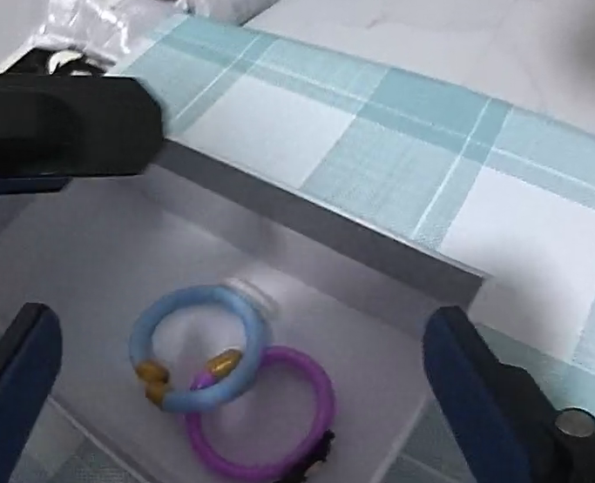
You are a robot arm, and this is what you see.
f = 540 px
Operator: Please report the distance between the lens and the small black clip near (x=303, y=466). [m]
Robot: 0.166 meters.
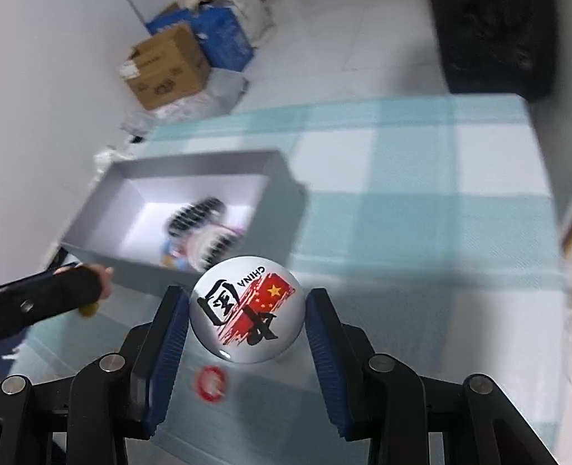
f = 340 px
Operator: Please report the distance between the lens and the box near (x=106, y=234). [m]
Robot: 0.293 meters.
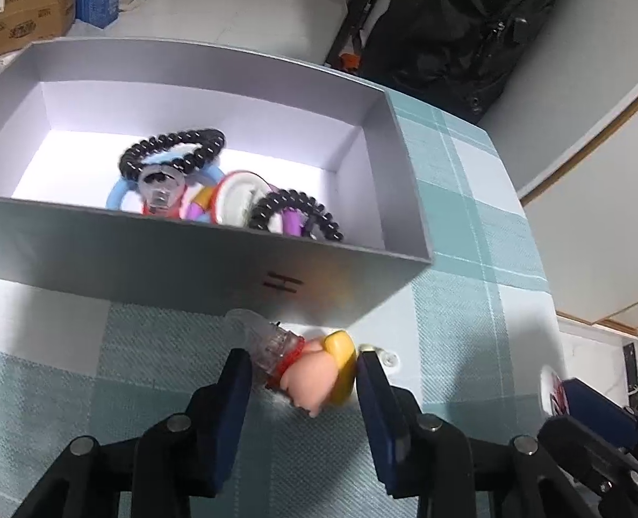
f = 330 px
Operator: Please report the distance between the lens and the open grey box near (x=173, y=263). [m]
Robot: 0.089 meters.
